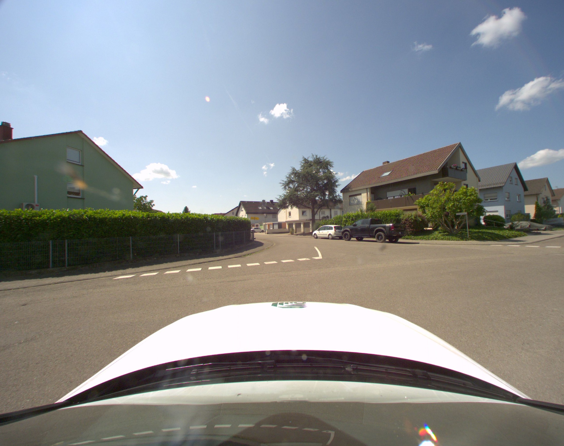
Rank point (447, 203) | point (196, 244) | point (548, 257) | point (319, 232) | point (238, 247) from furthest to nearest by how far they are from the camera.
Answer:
point (319, 232)
point (447, 203)
point (238, 247)
point (196, 244)
point (548, 257)

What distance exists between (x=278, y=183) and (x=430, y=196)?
23.6m

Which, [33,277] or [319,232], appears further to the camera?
[319,232]

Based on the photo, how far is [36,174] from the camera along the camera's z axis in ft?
48.2

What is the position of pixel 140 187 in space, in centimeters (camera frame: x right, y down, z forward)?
(-1574, -368, 2276)

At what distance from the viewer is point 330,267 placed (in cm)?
723

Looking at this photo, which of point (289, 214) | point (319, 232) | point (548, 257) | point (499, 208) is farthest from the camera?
point (289, 214)

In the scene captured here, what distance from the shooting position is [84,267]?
8.77m

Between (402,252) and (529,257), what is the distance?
418cm

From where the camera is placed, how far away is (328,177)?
31.6 meters

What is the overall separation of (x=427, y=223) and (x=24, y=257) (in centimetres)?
2680

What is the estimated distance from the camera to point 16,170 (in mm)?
13697

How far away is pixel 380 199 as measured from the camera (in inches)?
1162

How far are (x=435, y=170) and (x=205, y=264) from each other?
24.2m

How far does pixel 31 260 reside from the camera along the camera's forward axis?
8.24 m

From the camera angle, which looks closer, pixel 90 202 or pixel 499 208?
pixel 90 202

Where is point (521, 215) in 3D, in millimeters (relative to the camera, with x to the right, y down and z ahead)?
(34834, -978, 31175)

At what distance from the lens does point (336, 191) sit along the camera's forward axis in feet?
119

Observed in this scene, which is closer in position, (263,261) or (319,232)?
(263,261)

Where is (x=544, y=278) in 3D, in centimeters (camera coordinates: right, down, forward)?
(615, 132, 501)

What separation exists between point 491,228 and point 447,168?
24.2 ft

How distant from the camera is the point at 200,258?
37.0ft

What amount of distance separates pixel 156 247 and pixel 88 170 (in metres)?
13.5
